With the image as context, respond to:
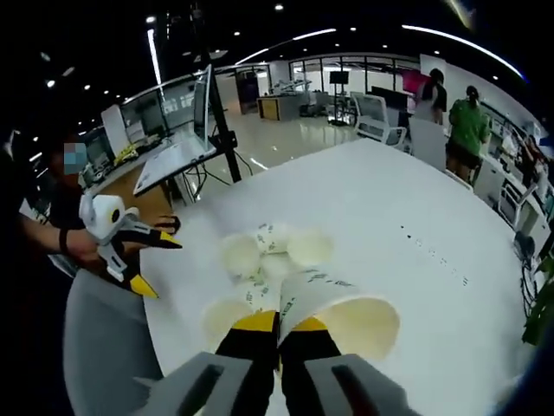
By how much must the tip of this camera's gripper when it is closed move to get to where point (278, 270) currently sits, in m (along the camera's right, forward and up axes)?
(-0.013, 0.214, -0.043)

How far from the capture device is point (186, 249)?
0.401m

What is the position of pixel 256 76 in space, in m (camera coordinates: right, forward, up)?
(-0.696, 4.279, 4.439)

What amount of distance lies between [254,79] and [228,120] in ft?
5.270

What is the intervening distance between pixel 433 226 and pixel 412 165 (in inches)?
16.51

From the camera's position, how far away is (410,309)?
236 mm

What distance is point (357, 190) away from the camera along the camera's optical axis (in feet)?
1.688

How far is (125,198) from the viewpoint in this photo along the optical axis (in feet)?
4.197

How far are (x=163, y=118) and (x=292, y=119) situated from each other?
3.732 meters

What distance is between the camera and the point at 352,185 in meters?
0.534

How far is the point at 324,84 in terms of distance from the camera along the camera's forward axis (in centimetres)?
393.7

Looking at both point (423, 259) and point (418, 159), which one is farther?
point (418, 159)

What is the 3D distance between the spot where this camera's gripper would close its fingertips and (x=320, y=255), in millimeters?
145

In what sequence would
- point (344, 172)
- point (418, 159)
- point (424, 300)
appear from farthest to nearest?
point (418, 159) > point (344, 172) > point (424, 300)

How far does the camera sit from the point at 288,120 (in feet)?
13.406

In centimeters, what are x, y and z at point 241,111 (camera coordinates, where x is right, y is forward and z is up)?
(-117.5, 489.4, 343.3)

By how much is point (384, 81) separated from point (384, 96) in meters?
1.041

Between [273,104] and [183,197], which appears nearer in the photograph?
[183,197]

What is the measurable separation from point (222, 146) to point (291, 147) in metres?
2.373

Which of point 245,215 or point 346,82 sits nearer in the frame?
point 245,215

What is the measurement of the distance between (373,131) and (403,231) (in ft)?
5.627

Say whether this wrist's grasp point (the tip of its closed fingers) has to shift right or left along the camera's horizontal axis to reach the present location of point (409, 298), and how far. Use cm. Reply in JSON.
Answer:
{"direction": "right", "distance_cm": 23.5}

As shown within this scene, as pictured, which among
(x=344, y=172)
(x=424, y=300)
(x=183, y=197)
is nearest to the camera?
(x=424, y=300)

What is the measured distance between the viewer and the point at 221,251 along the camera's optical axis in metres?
0.286

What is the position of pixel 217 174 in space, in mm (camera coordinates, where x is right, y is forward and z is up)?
(-823, 2275, 607)

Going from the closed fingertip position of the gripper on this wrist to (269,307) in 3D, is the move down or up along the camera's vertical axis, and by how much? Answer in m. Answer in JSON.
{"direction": "down", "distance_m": 0.068}

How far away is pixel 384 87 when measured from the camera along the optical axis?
3045mm
